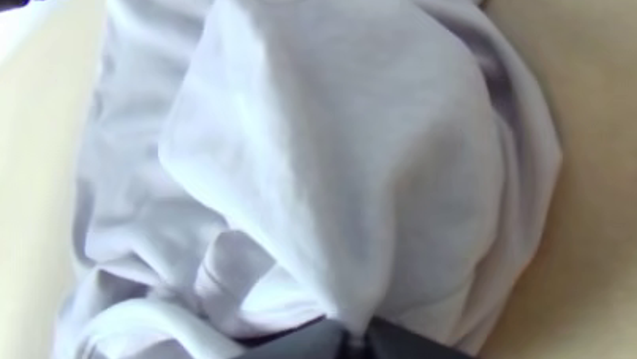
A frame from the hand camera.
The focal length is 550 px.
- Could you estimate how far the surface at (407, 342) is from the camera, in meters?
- 0.084 m
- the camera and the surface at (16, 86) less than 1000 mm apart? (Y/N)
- Y
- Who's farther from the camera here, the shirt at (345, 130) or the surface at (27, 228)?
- the surface at (27, 228)
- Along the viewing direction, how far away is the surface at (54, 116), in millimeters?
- 523 mm
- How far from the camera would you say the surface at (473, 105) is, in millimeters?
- 138 mm
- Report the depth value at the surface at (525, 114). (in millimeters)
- 193 mm
